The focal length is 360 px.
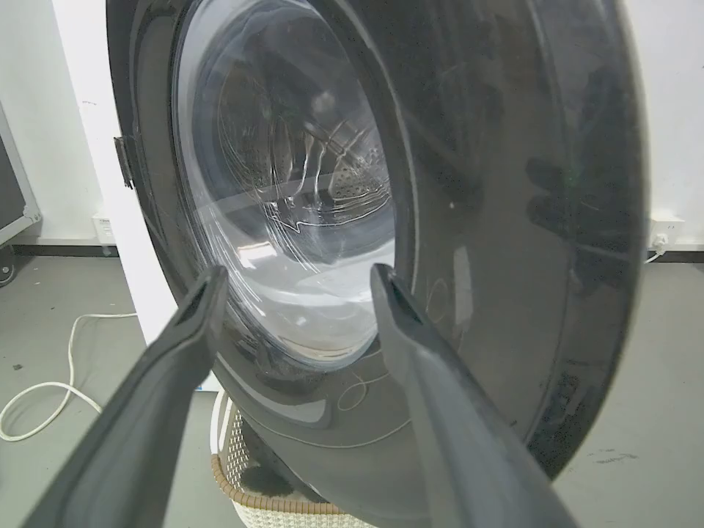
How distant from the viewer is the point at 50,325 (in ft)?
2.64

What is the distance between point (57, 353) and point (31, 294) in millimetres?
327

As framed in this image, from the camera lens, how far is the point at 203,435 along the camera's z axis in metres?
0.60

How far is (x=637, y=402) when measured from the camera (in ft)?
2.40

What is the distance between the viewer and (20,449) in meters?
0.54

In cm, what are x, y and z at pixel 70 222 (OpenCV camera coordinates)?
(-89.8, -13.2, 102.8)

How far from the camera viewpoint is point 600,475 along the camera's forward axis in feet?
1.98

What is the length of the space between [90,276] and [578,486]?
4.110 ft

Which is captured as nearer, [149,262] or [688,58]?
[149,262]

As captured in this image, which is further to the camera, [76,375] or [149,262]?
[76,375]

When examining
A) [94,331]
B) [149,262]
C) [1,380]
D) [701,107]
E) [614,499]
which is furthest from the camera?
[701,107]

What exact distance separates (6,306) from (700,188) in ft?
6.46

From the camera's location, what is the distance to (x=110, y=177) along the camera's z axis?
1.397 feet

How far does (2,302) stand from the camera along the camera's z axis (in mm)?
869

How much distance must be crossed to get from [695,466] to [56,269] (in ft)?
5.21

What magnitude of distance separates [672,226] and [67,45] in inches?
56.54

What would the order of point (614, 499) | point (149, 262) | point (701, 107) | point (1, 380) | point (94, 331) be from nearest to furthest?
point (149, 262), point (614, 499), point (1, 380), point (94, 331), point (701, 107)

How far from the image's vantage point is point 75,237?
3.463 ft

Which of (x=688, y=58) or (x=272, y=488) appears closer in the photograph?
(x=272, y=488)

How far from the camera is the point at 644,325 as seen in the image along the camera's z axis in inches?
36.40

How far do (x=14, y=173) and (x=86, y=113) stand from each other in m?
0.83

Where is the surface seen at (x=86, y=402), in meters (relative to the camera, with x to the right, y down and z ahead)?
(-0.510, 0.271, 0.629)

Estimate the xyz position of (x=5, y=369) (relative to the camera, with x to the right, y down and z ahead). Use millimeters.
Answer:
(-758, 234, 682)
